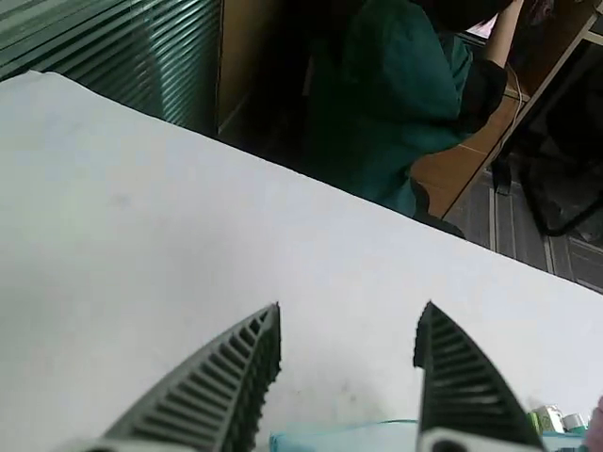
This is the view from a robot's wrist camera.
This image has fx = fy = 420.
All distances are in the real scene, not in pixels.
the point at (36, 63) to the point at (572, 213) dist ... 2098 millimeters
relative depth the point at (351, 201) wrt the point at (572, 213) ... -1412 millimeters
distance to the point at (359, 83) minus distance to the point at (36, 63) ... 242 millimeters
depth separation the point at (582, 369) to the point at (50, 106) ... 106 millimeters
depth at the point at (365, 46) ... 828 millimeters
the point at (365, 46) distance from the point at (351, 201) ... 439 millimeters
